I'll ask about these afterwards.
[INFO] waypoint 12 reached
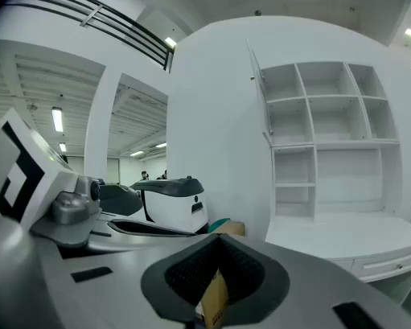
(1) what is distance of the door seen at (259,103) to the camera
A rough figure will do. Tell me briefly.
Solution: The door seen at (259,103) sits about 49 cm away.
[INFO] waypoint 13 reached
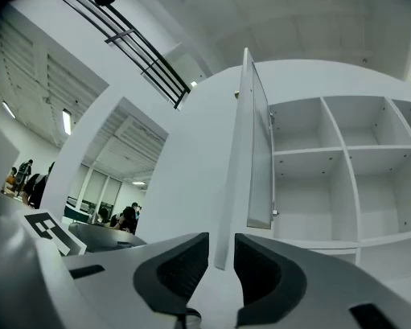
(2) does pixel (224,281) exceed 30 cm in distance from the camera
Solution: yes
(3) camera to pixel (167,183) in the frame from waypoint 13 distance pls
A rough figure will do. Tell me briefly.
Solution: The camera is 115 cm from pixel (167,183) in the frame from waypoint 13.
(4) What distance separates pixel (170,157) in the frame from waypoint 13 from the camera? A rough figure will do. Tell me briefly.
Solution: Pixel (170,157) in the frame from waypoint 13 sits about 135 cm away.
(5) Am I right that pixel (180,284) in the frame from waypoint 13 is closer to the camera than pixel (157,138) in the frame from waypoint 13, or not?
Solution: yes
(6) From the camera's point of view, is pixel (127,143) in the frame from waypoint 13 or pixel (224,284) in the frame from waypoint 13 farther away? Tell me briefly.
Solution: That's pixel (127,143) in the frame from waypoint 13.
